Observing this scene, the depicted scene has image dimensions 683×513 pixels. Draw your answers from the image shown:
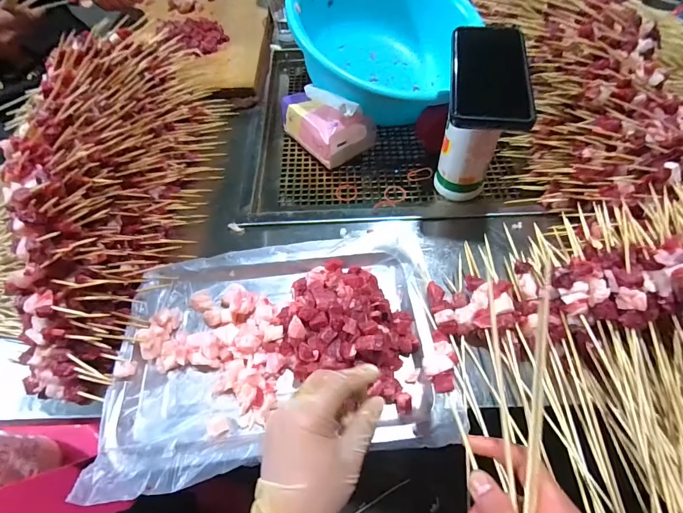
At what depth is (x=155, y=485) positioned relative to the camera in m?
0.30

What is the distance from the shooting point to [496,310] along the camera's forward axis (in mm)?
360

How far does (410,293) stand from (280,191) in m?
0.24

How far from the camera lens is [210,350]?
37.0 cm

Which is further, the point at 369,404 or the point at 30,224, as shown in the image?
the point at 30,224

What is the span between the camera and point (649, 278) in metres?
0.30

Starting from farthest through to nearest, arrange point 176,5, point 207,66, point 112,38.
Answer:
point 176,5, point 207,66, point 112,38

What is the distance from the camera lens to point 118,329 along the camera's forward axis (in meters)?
0.39

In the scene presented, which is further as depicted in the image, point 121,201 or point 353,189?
point 353,189

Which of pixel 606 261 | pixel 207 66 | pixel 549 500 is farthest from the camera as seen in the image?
pixel 207 66

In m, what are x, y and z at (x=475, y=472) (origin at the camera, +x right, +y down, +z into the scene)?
(0.093, 0.150, 0.262)

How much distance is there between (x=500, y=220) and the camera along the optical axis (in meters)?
0.47

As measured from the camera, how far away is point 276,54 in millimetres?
717

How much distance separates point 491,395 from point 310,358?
174 millimetres

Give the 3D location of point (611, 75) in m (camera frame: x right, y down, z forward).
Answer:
(0.303, -0.203, 0.425)

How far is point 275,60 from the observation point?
2.351ft

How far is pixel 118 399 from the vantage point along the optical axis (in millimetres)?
351

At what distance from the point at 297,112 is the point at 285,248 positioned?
22.8 centimetres

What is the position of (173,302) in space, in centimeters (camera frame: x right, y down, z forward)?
(-18.4, 5.0, 41.4)

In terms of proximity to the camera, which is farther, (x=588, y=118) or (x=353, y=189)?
(x=353, y=189)

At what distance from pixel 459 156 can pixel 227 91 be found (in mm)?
386

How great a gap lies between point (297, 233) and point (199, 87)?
1.030 feet

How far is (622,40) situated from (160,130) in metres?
0.57
